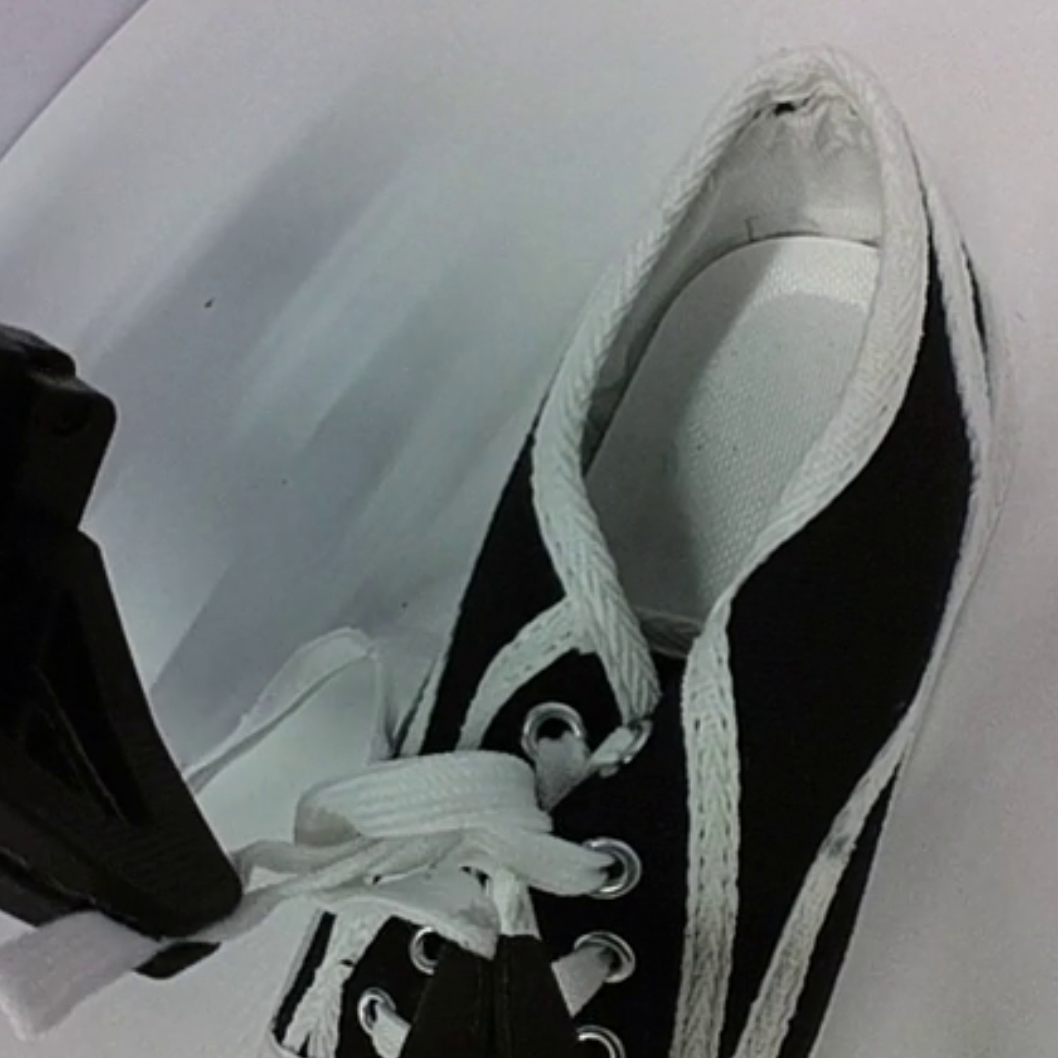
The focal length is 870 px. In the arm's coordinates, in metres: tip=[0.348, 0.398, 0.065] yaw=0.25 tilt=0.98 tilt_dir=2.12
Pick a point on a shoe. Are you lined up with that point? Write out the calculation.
Shoe: pixel (656, 739)
Going straight down, the gripper lands at: (644, 953)
Offset right in the image ~ 0.020 m
Offset up in the image ~ 0.027 m
Image right, in the arm's axes = (cos(yaw), sin(yaw)) = (cos(0.25), sin(0.25)) = (0.969, 0.247)
Image up, in the arm's axes = (-sin(yaw), cos(yaw)) = (-0.247, 0.969)
Move = offset right * image right + offset up * image up = 0.020 * (0.969, 0.247) + 0.027 * (-0.247, 0.969) = (0.013, 0.031) m
Target = tip + move = (0.348, 0.398) + (0.013, 0.031) = (0.361, 0.429) m
Length of the move = sqrt(0.013**2 + 0.031**2) = 0.034 m
Lined up (within 0.02 m)? 0.034 >= 0.02, so no
